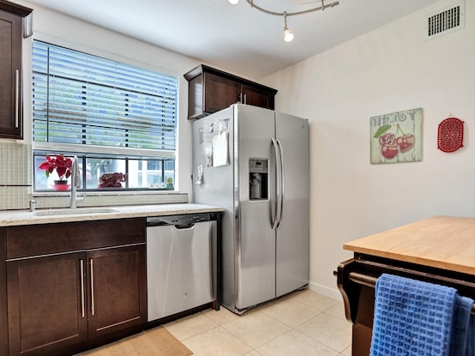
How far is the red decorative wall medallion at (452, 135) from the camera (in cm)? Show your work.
Edges: (450, 117), (450, 153)
True span ≈ 27.7 cm
Span in pixels = 153 - 117 = 36 px
Focal length ≈ 270 px
Distance = focal length * true span / span in pixels = 270 * 27.7 / 36 = 207.8 cm
